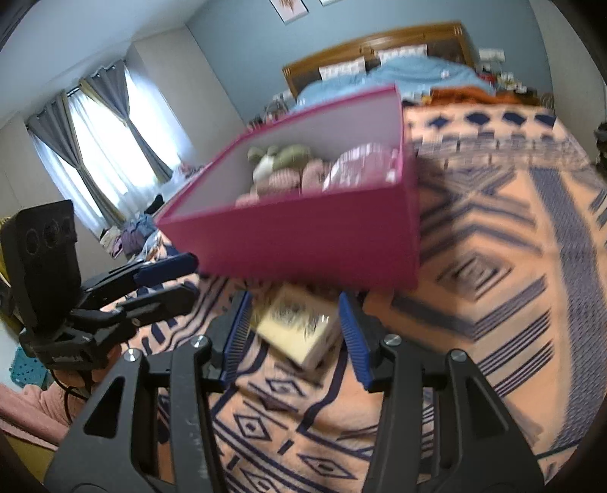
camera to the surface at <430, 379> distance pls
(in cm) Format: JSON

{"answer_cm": 6.3}

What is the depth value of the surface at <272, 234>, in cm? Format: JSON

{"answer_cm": 17.6}

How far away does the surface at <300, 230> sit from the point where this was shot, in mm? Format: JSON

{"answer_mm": 159}

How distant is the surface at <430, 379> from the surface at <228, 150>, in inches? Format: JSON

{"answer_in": 16.1}

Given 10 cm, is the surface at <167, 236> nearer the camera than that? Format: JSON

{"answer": false}

